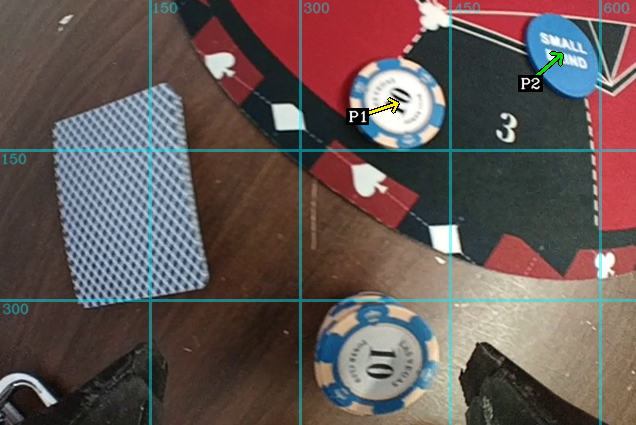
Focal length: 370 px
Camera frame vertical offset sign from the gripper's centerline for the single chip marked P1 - up
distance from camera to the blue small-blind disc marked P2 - 15 centimetres
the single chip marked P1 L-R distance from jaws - 3 centimetres to the right
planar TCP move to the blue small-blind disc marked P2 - 13 centimetres to the right / 8 centimetres up
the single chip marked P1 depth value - 15 centimetres
